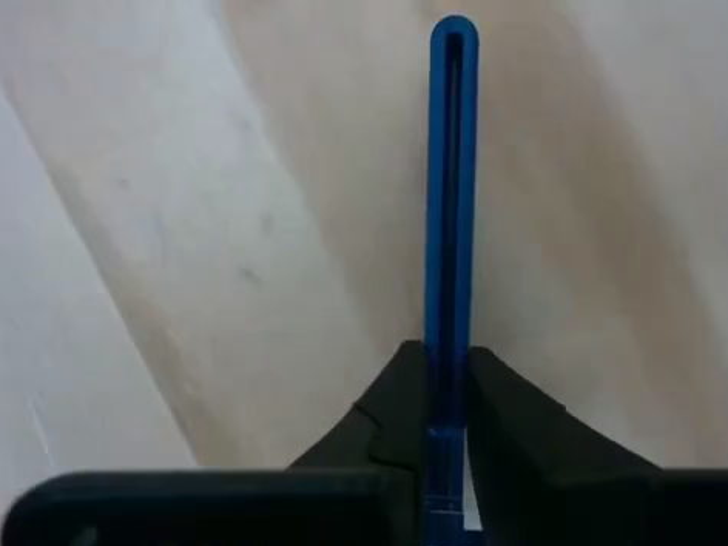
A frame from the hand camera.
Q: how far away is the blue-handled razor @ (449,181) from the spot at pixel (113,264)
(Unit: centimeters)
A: 7 cm
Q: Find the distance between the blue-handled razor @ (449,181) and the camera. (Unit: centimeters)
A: 10 cm
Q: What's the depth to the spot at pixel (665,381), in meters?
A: 0.10 m
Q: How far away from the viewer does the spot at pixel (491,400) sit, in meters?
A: 0.08 m
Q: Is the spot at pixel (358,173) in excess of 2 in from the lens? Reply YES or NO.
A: YES
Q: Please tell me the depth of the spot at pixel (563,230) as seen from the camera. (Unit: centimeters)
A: 10 cm
